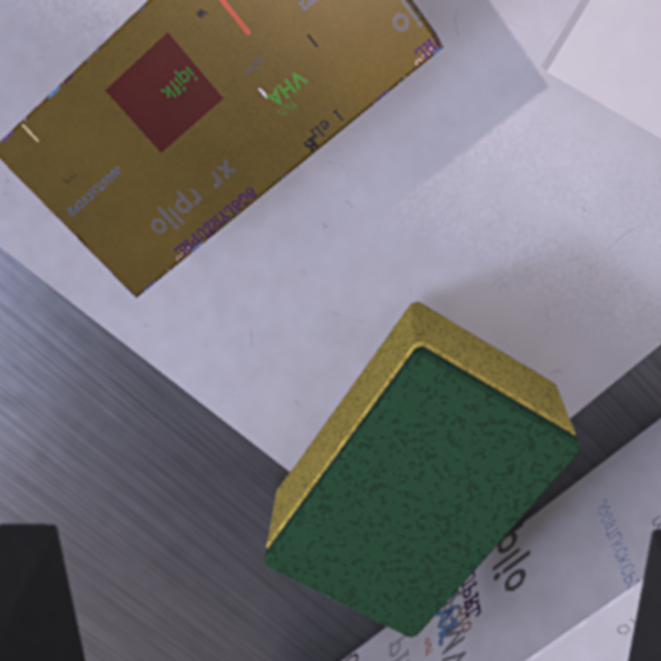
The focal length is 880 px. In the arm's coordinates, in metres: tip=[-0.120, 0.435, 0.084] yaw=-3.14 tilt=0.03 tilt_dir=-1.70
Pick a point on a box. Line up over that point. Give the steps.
Box: at (205, 114)
Spot straight below the gripper: (367, 212)
Offset right in the image ≈ -0.039 m
Offset up in the image ≈ 0.034 m
Image right, in the arm's axes = (cos(yaw), sin(yaw)) = (cos(-3.14), sin(-3.14)) = (-1.000, -0.002)
Image up, in the arm's axes = (-sin(yaw), cos(yaw)) = (0.002, -1.000)
Move = offset right · image right + offset up · image up = -0.039 · (-1.000, -0.002) + 0.034 · (0.002, -1.000) = (0.039, -0.034) m
Target = tip + move = (-0.120, 0.435) + (0.039, -0.034) = (-0.081, 0.401) m
Length of the move = √(0.039² + (-0.034)²) = 0.052 m
Lined up before the move (within 0.02 m)? 0.052 ≥ 0.02, so no
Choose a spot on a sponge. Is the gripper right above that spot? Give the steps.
Sponge: at (418, 473)
Spot straight below the gripper: (367, 212)
Offset right in the image ≈ 0.015 m
Offset up in the image ≈ -0.064 m
Image right, in the arm's axes = (cos(yaw), sin(yaw)) = (cos(-3.14), sin(-3.14)) = (-1.000, -0.002)
Image up, in the arm's axes = (-sin(yaw), cos(yaw)) = (0.002, -1.000)
Move = offset right · image right + offset up · image up = 0.015 · (-1.000, -0.002) + (-0.064) · (0.002, -1.000) = (-0.015, 0.064) m
Target = tip + move = (-0.120, 0.435) + (-0.015, 0.064) = (-0.135, 0.499) m
Length of the move = √((-0.015)² + 0.064²) = 0.066 m
Lined up (within 0.02 m)? 0.066 ≥ 0.02, so no
